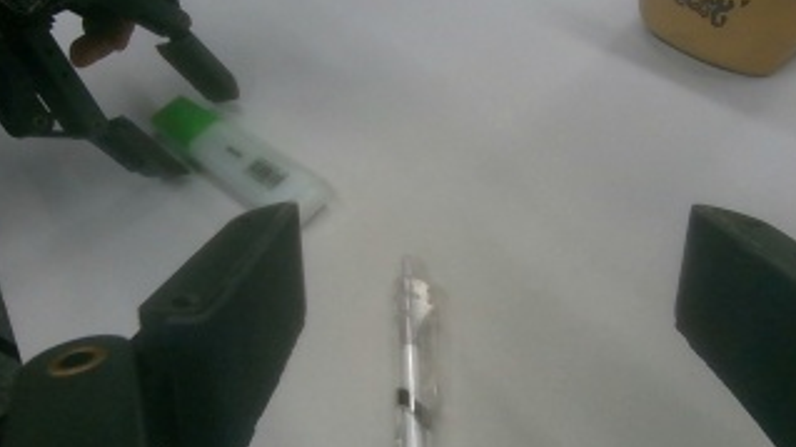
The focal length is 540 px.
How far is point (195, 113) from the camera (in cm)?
29.4
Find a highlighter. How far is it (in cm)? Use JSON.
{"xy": [240, 163], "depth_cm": 27.0}
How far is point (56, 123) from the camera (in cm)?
23.0
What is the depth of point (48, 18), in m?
0.224
